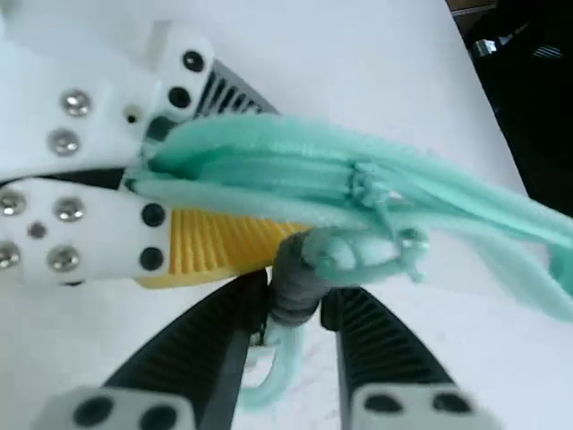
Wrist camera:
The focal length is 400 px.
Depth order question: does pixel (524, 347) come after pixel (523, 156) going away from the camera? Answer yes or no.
no
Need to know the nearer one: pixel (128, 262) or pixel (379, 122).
Pretty sure it's pixel (128, 262).
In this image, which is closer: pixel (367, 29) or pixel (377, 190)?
Pixel (377, 190) is in front.
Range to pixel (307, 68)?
The camera is 33.6 cm from pixel (307, 68).
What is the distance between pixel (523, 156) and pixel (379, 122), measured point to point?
It's about 29.4 cm.
